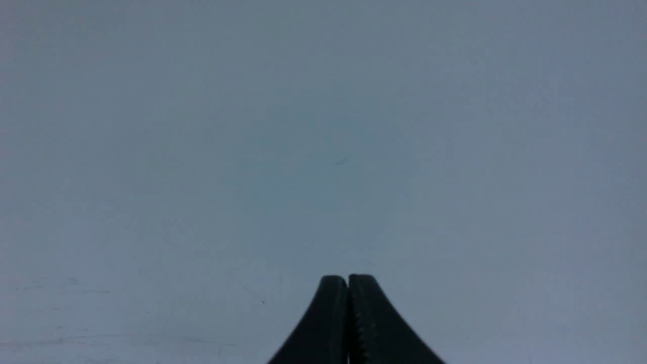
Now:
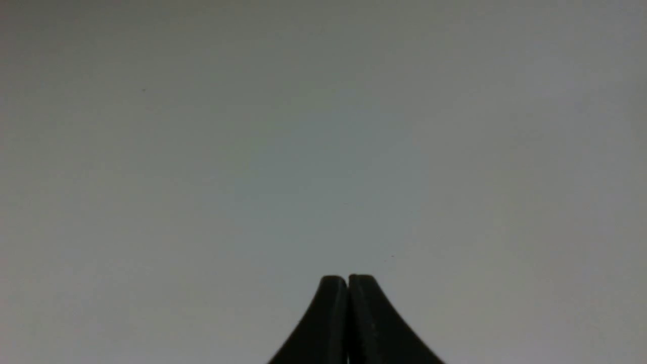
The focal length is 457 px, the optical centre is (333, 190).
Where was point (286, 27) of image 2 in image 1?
out of view
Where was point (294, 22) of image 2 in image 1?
out of view
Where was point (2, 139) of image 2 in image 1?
out of view
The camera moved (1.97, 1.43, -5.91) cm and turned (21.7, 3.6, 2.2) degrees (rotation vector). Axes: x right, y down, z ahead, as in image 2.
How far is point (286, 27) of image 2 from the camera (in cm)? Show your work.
Match in image 1: out of view, so can't triangulate
Estimated depth ~ 38.7 cm
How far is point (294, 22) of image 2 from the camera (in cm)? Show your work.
Match in image 1: out of view, so can't triangulate
Estimated depth ~ 38.9 cm
